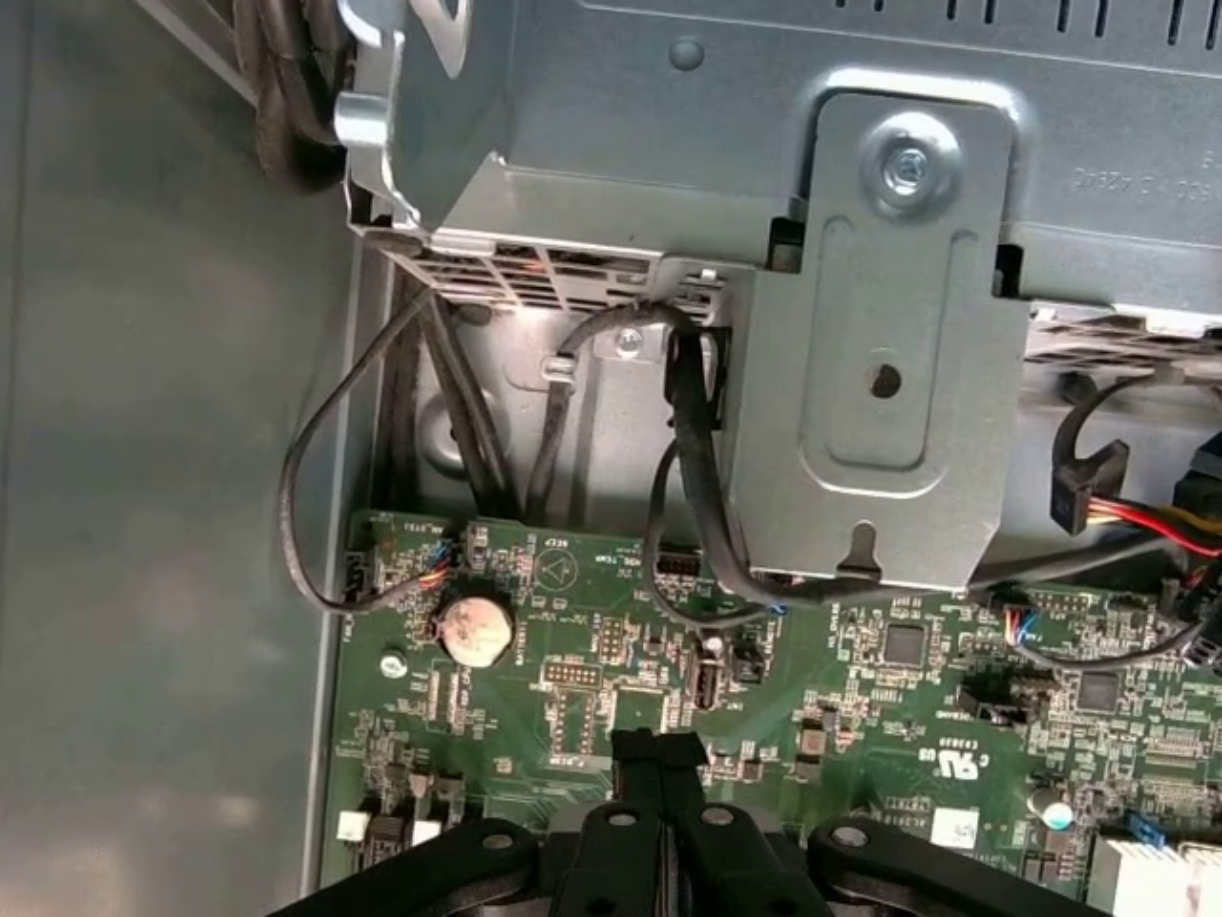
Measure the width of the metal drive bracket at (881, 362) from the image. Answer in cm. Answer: About 4.9 cm.
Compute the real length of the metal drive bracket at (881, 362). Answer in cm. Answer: About 8.0 cm.
